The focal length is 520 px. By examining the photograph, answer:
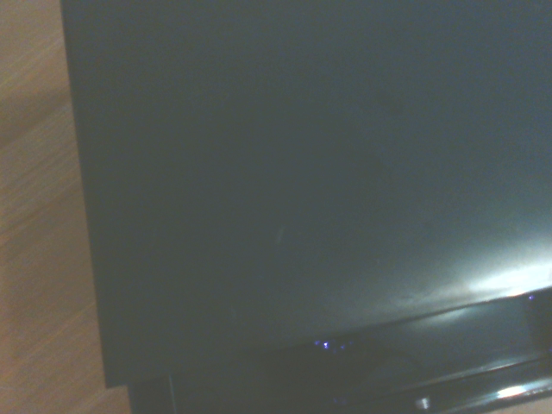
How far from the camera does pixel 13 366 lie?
0.278 m

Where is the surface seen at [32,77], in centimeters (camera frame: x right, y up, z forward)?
(-14.5, 8.2, 31.6)

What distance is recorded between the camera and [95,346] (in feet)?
0.927

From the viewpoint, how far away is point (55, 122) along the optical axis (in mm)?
311

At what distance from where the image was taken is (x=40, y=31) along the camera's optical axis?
0.323 m

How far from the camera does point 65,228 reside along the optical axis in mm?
296

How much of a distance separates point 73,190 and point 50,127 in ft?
0.137

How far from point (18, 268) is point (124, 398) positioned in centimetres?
9.2

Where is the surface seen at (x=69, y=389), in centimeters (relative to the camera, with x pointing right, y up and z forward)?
(-10.7, -9.3, 27.6)

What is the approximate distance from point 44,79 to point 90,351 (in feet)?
0.535

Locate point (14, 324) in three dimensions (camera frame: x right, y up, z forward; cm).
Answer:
(-13.9, -6.0, 28.3)

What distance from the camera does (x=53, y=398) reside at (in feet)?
0.901

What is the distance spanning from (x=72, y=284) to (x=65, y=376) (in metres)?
0.049

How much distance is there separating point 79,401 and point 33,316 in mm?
52

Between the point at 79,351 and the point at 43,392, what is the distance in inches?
1.04

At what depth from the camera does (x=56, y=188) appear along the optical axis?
30.2cm

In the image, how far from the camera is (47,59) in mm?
319

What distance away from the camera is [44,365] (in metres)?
0.279
